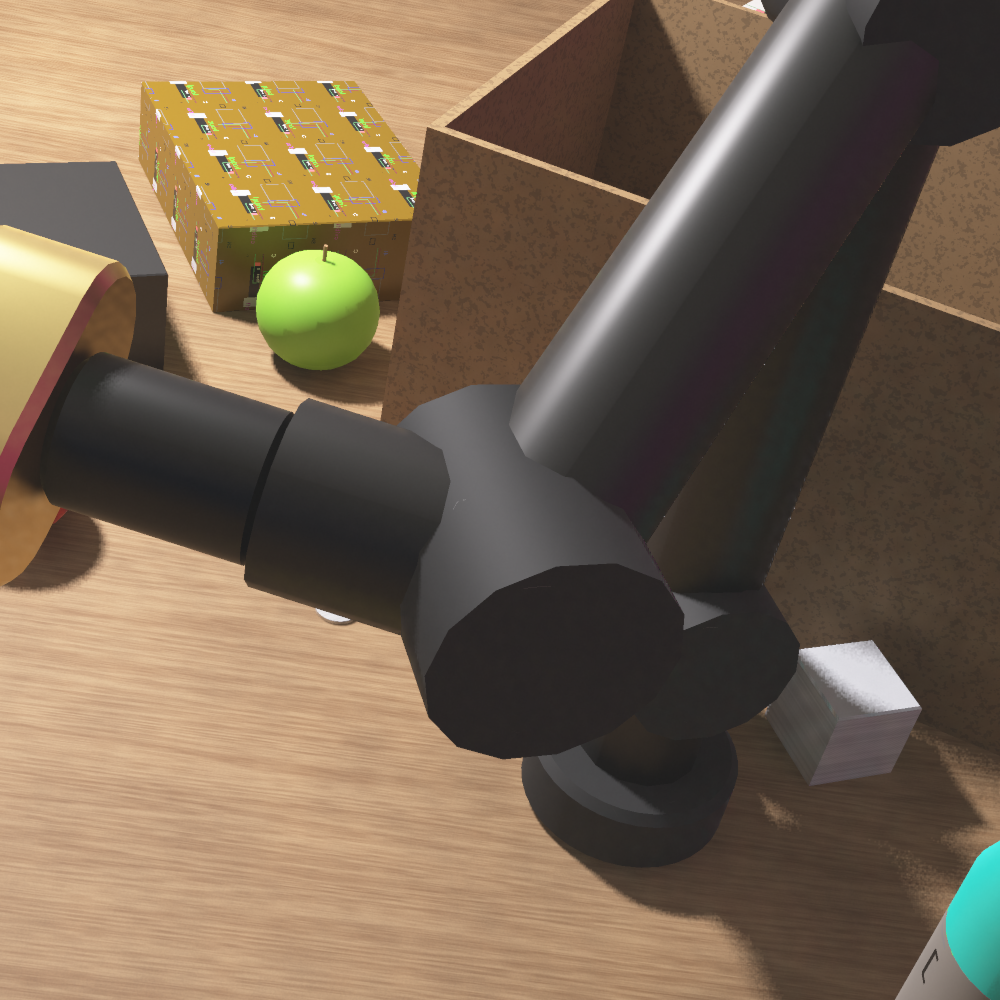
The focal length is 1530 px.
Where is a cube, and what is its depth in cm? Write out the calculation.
Location: (843, 713)
Endpoints: (804, 649), (881, 773)
Size in the image = √((881 − 804)² + (773 − 649)²) = 146 px
True size ≈ 7.3 cm
Depth = focal length × true size / size in the image = 1530 × 7.3 / 146 = 76.5 cm
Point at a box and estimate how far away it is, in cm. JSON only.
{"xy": [276, 180], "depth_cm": 98.8}
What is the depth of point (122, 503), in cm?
41.5
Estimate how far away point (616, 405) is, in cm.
41.4
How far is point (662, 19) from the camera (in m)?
0.949
